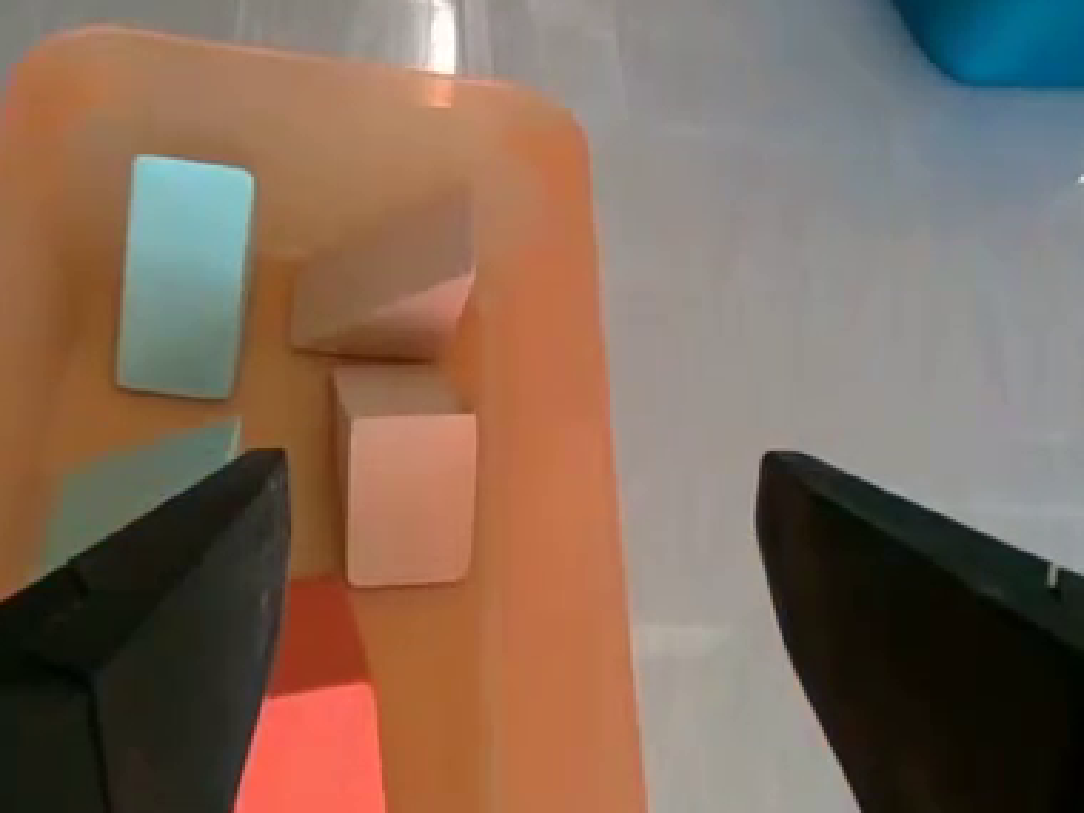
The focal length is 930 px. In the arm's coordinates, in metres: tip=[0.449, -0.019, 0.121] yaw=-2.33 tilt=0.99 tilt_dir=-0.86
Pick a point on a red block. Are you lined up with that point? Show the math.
Red block: pixel (300, 763)
Going straight down, the gripper lands at: (386, 743)
Error right in the image: about -0.019 m
Error up in the image: about -0.009 m
Image right, in the arm's axes = (cos(yaw), sin(yaw)) = (cos(-2.33), sin(-2.33)) = (-0.688, -0.725)
Image up, in the arm's axes = (-sin(yaw), cos(yaw)) = (0.725, -0.688)
Move = error right * image right + error up * image up = -0.019 * (-0.688, -0.725) + (-0.009) * (0.725, -0.688) = (0.007, 0.020) m
Target = tip + move = (0.449, -0.019) + (0.007, 0.020) = (0.456, 0.001) m
Distance to move = sqrt(0.007^2 + 0.020^2) = 0.021 m
Lined up (within 0.02 m)? 0.021 >= 0.02, so no
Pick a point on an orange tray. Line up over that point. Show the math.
Orange tray: pixel (543, 409)
Going straight down, the gripper lands at: (386, 743)
Error right in the image: about 0.028 m
Error up in the image: about 0.062 m
Image right, in the arm's axes = (cos(yaw), sin(yaw)) = (cos(-2.33), sin(-2.33)) = (-0.688, -0.725)
Image up, in the arm's axes = (-sin(yaw), cos(yaw)) = (0.725, -0.688)
Move = error right * image right + error up * image up = 0.028 * (-0.688, -0.725) + 0.062 * (0.725, -0.688) = (0.026, -0.063) m
Target = tip + move = (0.449, -0.019) + (0.026, -0.063) = (0.475, -0.082) m
Distance to move = sqrt(0.026^2 + (-0.063)^2) = 0.068 m
Already lined up (within 0.02 m)? 0.068 >= 0.02, so no
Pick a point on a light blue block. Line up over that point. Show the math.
Light blue block: pixel (186, 275)
Going straight down, the gripper lands at: (386, 743)
Error right in the image: about -0.057 m
Error up in the image: about 0.099 m
Image right, in the arm's axes = (cos(yaw), sin(yaw)) = (cos(-2.33), sin(-2.33)) = (-0.688, -0.725)
Image up, in the arm's axes = (-sin(yaw), cos(yaw)) = (0.725, -0.688)
Move = error right * image right + error up * image up = -0.057 * (-0.688, -0.725) + 0.099 * (0.725, -0.688) = (0.111, -0.027) m
Target = tip + move = (0.449, -0.019) + (0.111, -0.027) = (0.560, -0.046) m
Distance to move = sqrt(0.111^2 + (-0.027)^2) = 0.114 m
Already lined up (within 0.02 m)? 0.114 >= 0.02, so no
